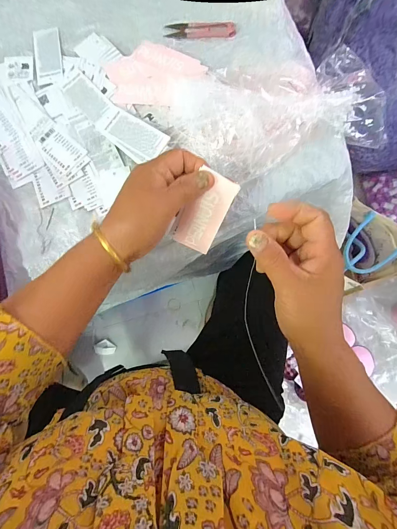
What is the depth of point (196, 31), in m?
0.408
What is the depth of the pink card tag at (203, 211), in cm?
31.1
